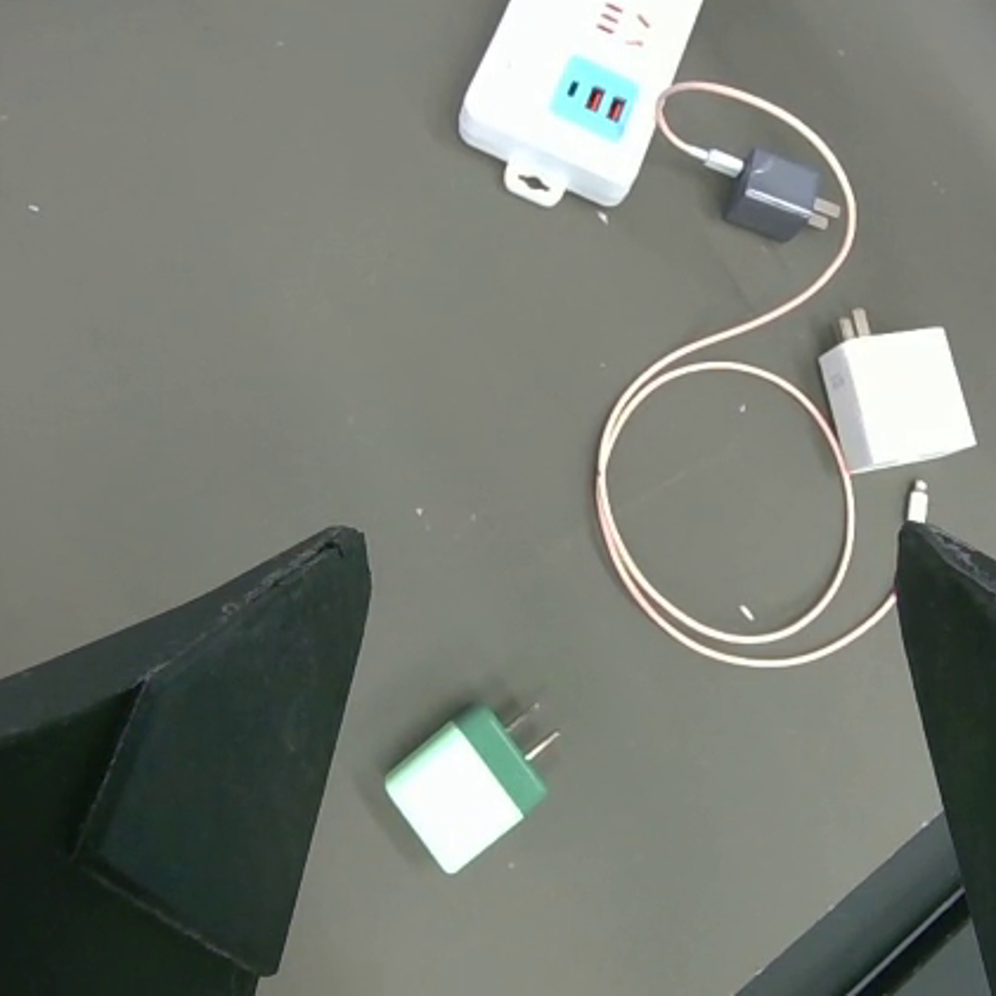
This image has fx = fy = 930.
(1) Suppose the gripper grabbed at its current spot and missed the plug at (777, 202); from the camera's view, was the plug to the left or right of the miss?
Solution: right
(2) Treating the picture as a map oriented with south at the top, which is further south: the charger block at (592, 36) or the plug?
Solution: the charger block
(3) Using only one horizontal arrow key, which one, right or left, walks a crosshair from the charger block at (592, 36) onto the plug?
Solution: right
